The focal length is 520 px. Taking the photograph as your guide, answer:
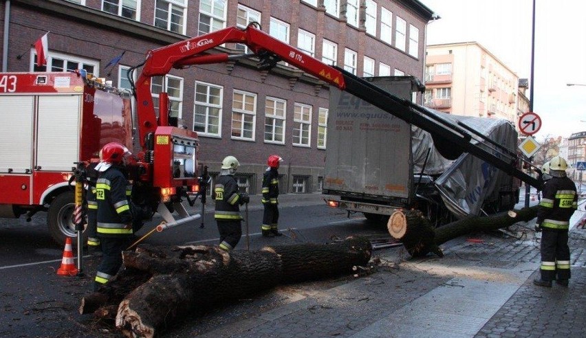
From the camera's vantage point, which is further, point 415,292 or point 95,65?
point 95,65

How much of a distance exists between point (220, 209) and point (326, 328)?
10.9 ft

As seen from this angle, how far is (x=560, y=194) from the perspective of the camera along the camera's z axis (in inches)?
271

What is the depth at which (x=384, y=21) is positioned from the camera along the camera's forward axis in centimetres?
3069

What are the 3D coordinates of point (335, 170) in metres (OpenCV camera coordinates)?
(1.01, 0.04, 12.36)

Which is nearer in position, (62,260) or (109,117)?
(62,260)

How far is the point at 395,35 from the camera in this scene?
32062mm

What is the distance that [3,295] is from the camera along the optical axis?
5.75 meters

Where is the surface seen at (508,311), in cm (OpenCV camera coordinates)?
(226, 150, 544)

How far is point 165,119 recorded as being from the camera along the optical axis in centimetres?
999

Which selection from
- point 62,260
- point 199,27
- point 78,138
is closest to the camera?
point 62,260

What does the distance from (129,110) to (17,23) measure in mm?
6694

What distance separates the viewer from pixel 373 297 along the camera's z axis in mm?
6020

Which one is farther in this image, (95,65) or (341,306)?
(95,65)

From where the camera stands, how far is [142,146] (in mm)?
9633

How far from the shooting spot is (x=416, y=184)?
1191cm

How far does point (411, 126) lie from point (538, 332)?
274 inches

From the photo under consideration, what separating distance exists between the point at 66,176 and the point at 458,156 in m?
9.04

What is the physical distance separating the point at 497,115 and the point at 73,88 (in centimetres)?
6909

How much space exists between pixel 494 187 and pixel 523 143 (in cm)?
198

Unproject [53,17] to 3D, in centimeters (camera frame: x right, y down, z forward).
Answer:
(-706, -448, 1530)

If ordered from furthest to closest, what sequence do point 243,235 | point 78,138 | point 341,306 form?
1. point 243,235
2. point 78,138
3. point 341,306

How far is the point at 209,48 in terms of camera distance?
9.48 metres
